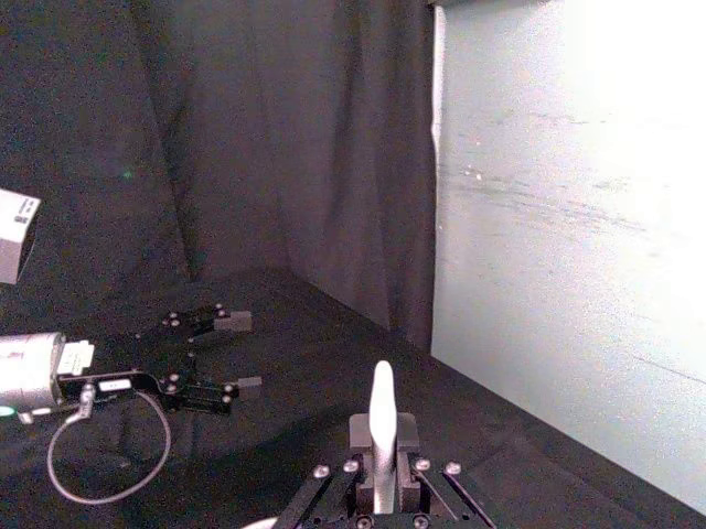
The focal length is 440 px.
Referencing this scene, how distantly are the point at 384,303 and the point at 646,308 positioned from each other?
0.490 m

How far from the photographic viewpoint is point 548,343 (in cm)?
76.4

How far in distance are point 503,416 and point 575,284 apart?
1.145 ft

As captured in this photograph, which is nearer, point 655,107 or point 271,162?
point 655,107

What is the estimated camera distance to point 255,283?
812 mm

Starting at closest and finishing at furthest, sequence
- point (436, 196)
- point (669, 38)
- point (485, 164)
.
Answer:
point (669, 38), point (485, 164), point (436, 196)

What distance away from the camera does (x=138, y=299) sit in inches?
30.17

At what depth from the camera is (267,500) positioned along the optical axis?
1.187 ft

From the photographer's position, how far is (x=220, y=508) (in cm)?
35.5

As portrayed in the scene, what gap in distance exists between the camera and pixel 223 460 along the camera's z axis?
40.3 centimetres

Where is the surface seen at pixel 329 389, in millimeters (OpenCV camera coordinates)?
(-26, 144, 503)

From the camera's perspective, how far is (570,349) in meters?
0.732

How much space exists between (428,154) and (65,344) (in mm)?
680

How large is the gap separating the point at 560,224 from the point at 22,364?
0.706 meters

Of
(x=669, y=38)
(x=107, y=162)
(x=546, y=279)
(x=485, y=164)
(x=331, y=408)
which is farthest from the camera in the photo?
(x=485, y=164)

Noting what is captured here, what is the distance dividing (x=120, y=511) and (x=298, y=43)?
2.348 feet

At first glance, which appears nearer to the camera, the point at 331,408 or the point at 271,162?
the point at 331,408

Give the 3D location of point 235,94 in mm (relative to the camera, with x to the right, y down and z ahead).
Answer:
(-199, -293, 739)

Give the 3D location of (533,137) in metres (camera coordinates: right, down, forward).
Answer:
(0.294, -0.209, 0.701)

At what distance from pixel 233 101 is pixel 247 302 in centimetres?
34.5

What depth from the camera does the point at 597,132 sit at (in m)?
0.622

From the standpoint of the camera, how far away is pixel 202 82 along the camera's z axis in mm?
710

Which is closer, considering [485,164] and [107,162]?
[107,162]
